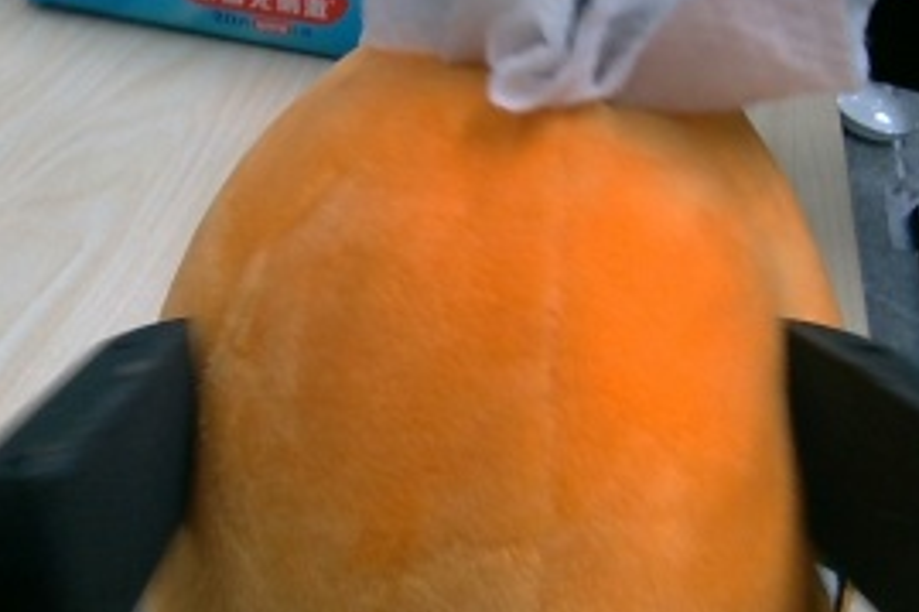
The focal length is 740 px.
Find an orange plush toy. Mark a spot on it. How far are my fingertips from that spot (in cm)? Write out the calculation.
Where the fingertips would meet: pixel (479, 360), depth ~ 11.4 cm
Orange plush toy: pixel (490, 285), depth ~ 7.6 cm
Ahead = object depth - fingertip depth = 7.6 - 11.4 = -3.8 cm
Right of the fingertips ~ -0.2 cm
Down from the fingertips ~ -1.0 cm
Straight-line distance = sqrt(ahead**2 + right**2 + down**2) = sqrt((-3.8)**2 + (-0.2)**2 + (-1.0)**2) = 3.9 cm
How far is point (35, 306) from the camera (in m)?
0.195
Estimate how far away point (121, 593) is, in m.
0.071
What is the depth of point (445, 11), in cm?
8.8
